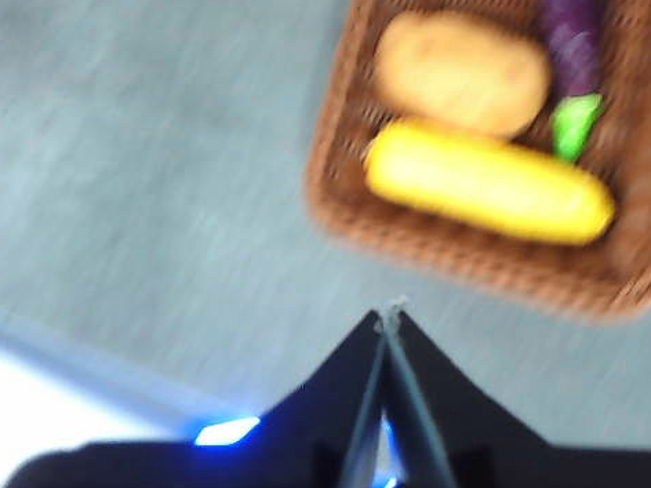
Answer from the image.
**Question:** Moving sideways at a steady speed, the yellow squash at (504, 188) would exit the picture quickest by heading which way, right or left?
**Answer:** right

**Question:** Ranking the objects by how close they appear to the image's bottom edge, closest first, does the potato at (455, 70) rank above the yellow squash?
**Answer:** no

